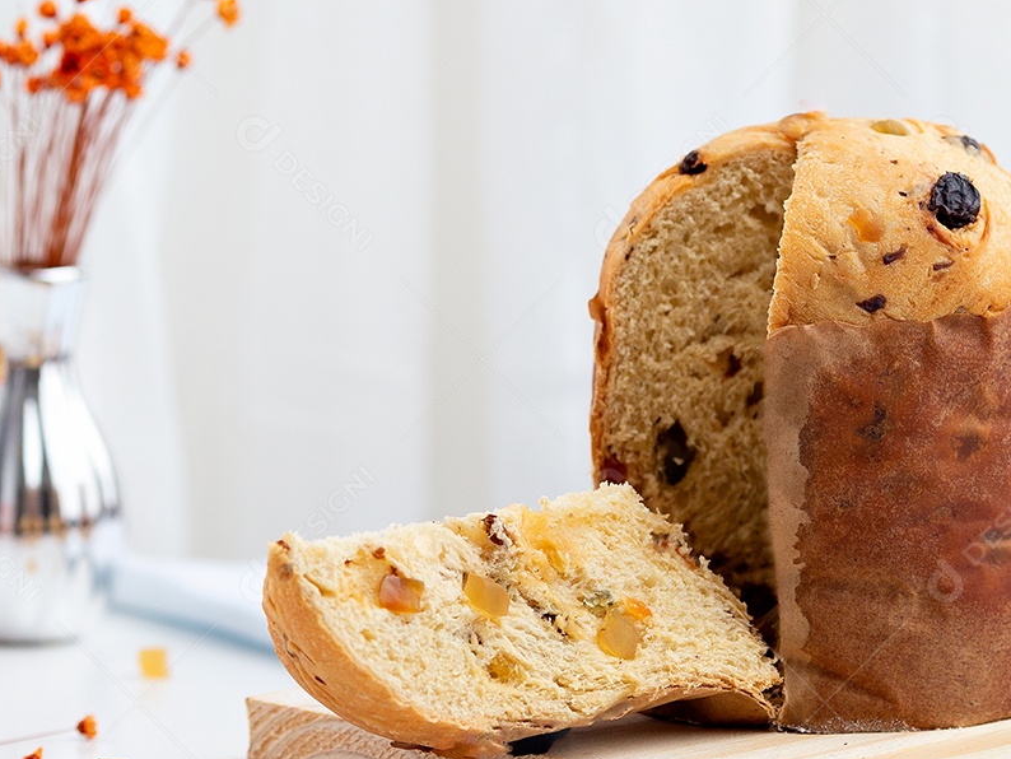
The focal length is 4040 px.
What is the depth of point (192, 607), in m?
1.216
